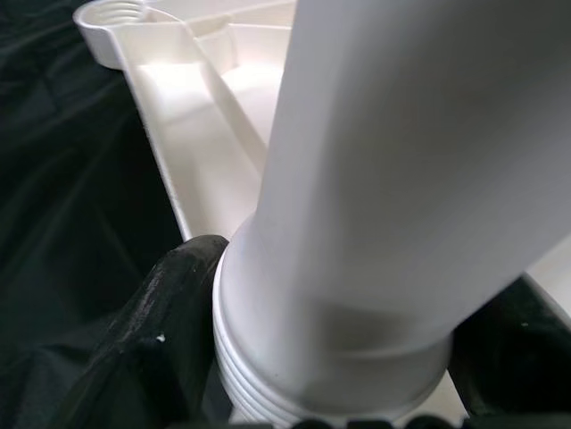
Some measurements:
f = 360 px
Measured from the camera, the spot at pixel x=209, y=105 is 25.5cm away.
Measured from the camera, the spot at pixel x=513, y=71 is 3.9cm away.
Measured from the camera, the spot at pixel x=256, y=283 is 5.8cm away.
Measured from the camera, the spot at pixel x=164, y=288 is 6.4cm away.
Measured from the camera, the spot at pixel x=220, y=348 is 6.5cm away.
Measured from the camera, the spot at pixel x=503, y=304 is 6.1cm away.
